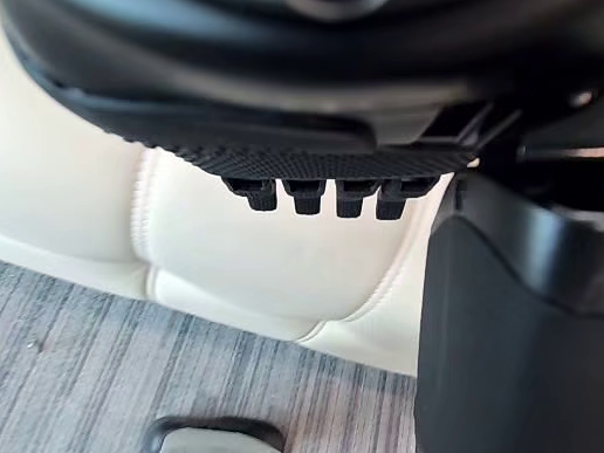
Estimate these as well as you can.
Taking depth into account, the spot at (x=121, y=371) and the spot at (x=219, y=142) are 22.3 inches apart.
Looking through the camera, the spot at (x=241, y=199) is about 9.2 inches away.
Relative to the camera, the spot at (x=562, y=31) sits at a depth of 1.5 inches.
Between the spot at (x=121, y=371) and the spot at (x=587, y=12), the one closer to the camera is the spot at (x=587, y=12).
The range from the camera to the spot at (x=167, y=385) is 20.8 inches.
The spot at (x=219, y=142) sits 2.6 inches from the camera.
